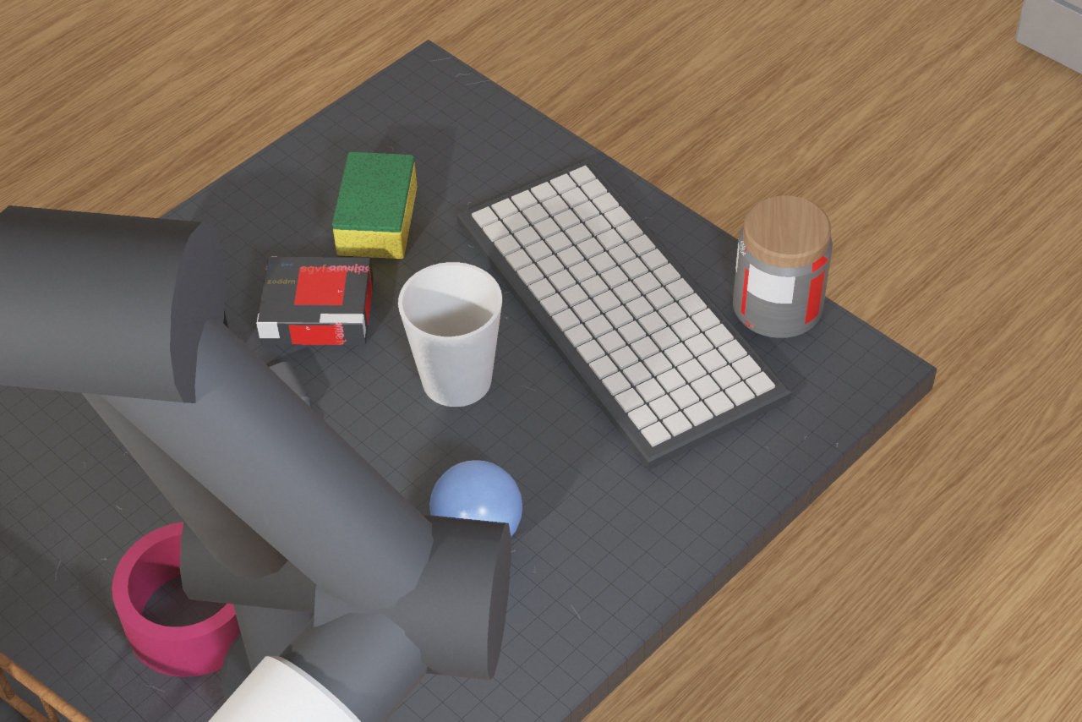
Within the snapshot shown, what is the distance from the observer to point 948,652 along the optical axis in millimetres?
2027

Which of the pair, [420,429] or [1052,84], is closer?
[420,429]

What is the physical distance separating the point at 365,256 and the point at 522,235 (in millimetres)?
132

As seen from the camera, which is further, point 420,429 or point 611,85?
point 611,85

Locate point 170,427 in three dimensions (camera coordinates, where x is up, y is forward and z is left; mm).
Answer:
(-29, 784, 161)

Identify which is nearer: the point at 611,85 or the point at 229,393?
the point at 229,393

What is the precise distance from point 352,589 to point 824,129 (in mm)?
1839

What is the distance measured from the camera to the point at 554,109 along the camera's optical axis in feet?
8.569

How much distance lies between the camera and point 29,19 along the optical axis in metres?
2.762

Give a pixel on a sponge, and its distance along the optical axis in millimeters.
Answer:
(374, 205), 1491 millimeters

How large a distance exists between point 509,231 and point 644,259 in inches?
4.60

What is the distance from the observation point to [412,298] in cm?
137.1

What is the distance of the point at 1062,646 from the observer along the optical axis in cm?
203.0

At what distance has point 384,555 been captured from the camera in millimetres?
851

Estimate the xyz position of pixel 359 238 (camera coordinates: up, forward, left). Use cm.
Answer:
(10.0, 148.8, 14.9)

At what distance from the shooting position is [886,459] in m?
2.200

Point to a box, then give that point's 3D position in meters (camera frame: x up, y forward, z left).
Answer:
(315, 301), at (0.047, 1.441, 0.179)

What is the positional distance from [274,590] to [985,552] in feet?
4.075

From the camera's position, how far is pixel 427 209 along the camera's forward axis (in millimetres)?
1542
